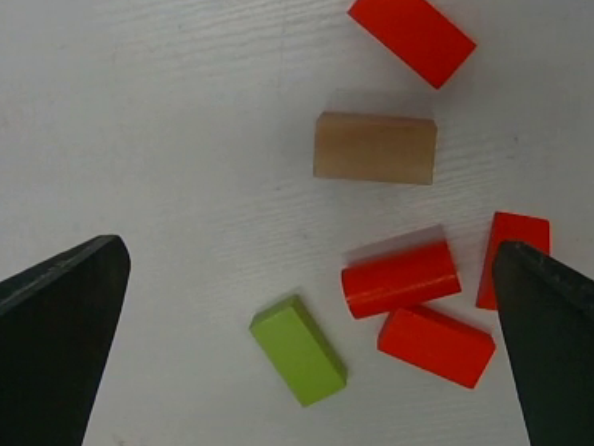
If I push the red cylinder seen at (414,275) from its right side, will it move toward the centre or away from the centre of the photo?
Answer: toward the centre
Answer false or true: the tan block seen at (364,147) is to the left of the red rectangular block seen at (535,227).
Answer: true
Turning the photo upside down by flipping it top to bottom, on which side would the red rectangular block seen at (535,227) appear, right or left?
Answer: right
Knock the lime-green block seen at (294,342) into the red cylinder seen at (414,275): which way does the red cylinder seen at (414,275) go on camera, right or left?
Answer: right
